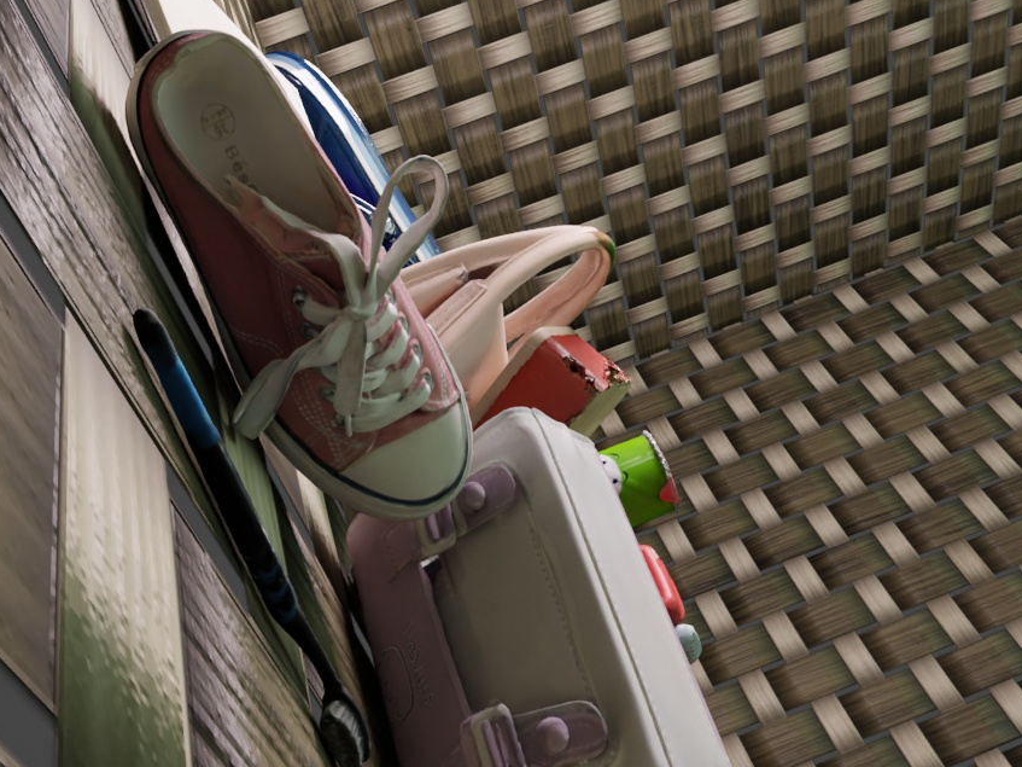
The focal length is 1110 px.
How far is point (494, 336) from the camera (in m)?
0.705
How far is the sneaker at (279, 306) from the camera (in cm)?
45.9
